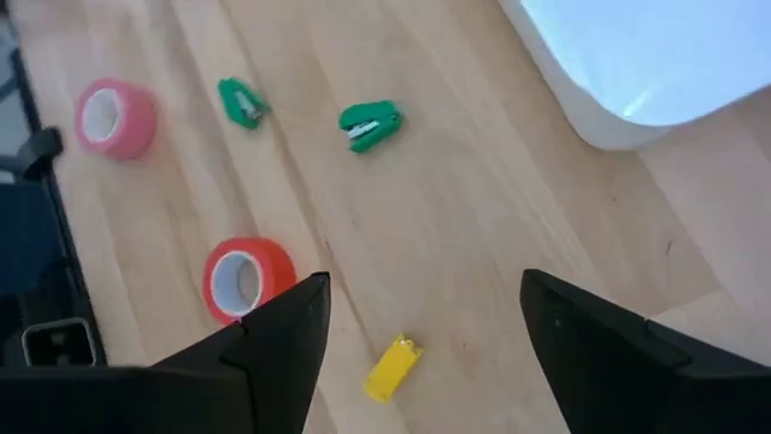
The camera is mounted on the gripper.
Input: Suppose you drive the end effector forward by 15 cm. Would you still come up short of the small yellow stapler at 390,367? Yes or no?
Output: no
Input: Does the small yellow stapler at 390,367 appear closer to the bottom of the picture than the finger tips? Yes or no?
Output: yes
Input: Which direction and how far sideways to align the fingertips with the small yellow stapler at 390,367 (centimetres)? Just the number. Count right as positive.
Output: -0.8
